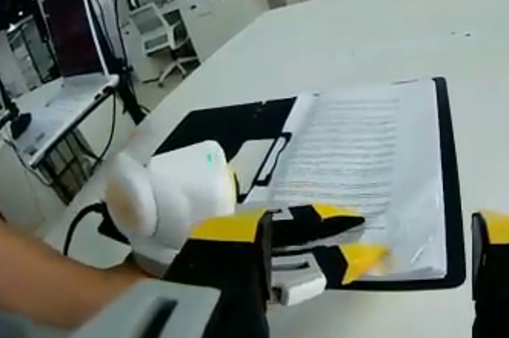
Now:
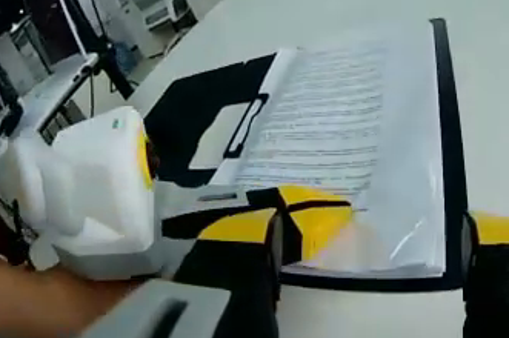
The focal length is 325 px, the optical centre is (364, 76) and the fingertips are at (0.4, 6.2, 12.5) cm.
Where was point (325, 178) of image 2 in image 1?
[349, 206]
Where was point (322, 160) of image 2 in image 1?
[345, 191]
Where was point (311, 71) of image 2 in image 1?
[330, 117]
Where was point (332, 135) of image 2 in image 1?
[353, 172]
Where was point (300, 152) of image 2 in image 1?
[325, 184]
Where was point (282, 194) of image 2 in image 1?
[316, 210]
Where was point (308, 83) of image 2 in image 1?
[328, 128]
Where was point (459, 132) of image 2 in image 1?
[457, 172]
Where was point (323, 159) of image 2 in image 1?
[346, 190]
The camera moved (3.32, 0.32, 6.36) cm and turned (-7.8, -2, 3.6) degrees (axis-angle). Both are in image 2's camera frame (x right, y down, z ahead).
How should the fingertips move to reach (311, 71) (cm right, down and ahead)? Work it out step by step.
In image 1: (330, 117)
Lens distortion: small
With the camera's turn undone = (330, 117) rotated by (7.8, 2, -3.6) degrees = (343, 74)
Parallax in x = 343 - 311 = 32 px
Pixels from centre = 343 - 364 = -21 px
Depth = (focal length * move right - pixels from centre * move ahead) / parallax = (325 * 3.32 - (-21) * 6.36) / 32 = (1079 - (-133.56)) / 32 = 1212.56 / 32 = 37.9 cm
Right of the camera = (x - centre x) * depth / focal length = (311 - 364) * 37.9 / 325 = -6.2 cm
Down from the camera = (y - centre y) * depth / focal length = (71 - 76) * 37.9 / 325 = -0.6 cm
Offset = (right, down, depth) - fingertips = (-6.2, -0.6, 37.9) - (0.4, 6.2, 12.5) = (-6.6, -6.8, 25.4) cm
Between the fingers? no
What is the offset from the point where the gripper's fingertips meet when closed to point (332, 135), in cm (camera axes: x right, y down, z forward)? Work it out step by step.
In image 1: (353, 172)
Lens distortion: small
With the camera's turn undone = (353, 172) rotated by (7.8, 2, -3.6) degrees = (369, 126)
Parallax in x = 369 - 332 = 37 px
Pixels from centre = 369 - 364 = 5 px
Depth = (focal length * move right - pixels from centre * move ahead) / parallax = (325 * 3.32 - 5 * 6.36) / 37 = (1079 - 31.8) / 37 = 1047.2 / 37 = 28.3 cm
Right of the camera = (x - centre x) * depth / focal length = (332 - 364) * 28.3 / 325 = -2.8 cm
Down from the camera = (y - centre y) * depth / focal length = (135 - 76) * 28.3 / 325 = 5.1 cm
Offset = (right, down, depth) - fingertips = (-2.8, 5.1, 28.3) - (0.4, 6.2, 12.5) = (-3.2, -1.1, 15.8) cm
Between the fingers? no
